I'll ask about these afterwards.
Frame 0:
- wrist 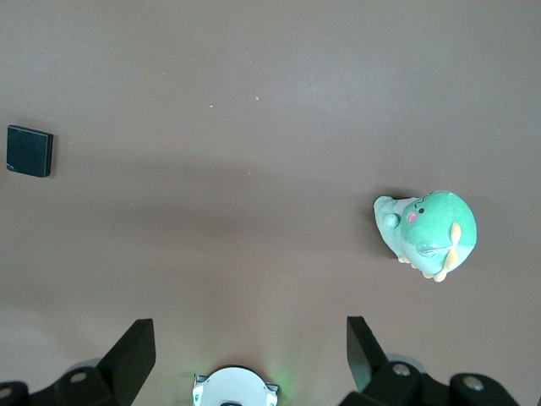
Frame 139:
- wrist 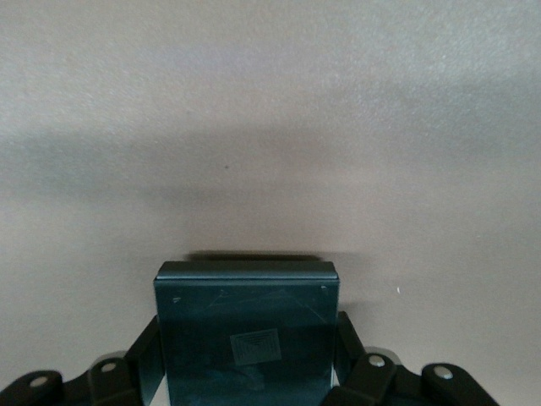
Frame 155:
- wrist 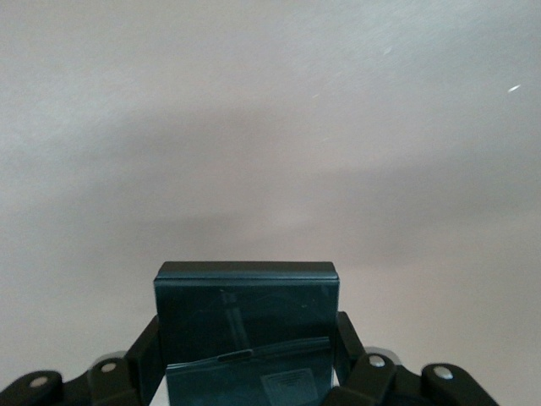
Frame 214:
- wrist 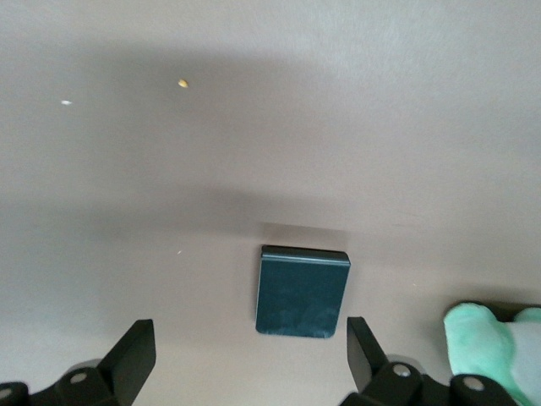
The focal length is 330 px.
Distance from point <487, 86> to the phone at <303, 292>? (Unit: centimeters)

19.8 centimetres

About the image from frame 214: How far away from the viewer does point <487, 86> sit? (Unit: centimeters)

21.3 centimetres

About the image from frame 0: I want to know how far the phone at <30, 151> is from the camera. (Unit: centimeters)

58.9 centimetres

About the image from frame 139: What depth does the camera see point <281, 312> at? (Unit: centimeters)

12.3 centimetres

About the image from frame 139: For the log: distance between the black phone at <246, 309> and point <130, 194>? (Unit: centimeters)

6.7 centimetres

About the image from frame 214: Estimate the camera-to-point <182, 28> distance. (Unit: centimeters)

20.3 centimetres

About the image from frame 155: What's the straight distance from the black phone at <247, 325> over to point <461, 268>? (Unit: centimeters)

23.8 centimetres

